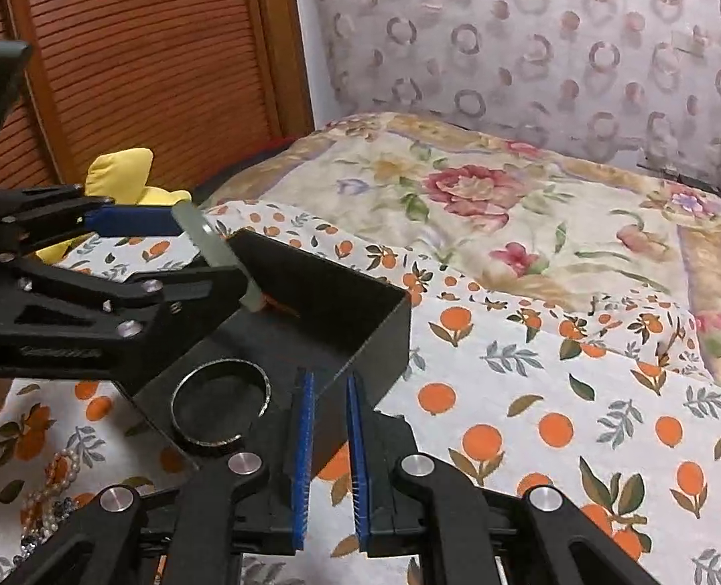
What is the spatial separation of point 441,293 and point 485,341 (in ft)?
1.412

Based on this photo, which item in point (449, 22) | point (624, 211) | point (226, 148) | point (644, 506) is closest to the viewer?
point (644, 506)

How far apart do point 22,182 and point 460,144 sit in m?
1.189

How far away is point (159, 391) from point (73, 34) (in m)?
0.832

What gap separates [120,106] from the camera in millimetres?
756

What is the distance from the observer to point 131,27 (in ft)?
2.275

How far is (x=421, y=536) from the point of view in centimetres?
6.8

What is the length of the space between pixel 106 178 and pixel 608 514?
673mm

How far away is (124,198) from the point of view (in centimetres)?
55.5

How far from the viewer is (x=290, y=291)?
25.6cm

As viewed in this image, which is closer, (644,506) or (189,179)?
(644,506)

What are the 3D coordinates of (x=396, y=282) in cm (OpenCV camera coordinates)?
(6.0, -1.6, 68.6)

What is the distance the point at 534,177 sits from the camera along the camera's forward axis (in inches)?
40.26

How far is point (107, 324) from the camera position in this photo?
4.37 inches

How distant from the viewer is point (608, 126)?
5.035 feet

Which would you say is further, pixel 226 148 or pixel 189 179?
pixel 226 148

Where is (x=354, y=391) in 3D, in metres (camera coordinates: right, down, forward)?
(-0.002, 0.027, 0.111)

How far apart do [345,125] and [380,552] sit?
133.4 centimetres

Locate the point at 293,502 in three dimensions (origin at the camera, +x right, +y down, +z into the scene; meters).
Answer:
(-0.012, 0.041, 0.073)

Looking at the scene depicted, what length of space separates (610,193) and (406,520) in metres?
1.149

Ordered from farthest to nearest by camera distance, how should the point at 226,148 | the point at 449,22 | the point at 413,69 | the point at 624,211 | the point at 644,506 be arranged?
the point at 413,69 → the point at 449,22 → the point at 226,148 → the point at 624,211 → the point at 644,506

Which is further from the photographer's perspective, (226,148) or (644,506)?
(226,148)

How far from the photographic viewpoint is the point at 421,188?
3.298ft
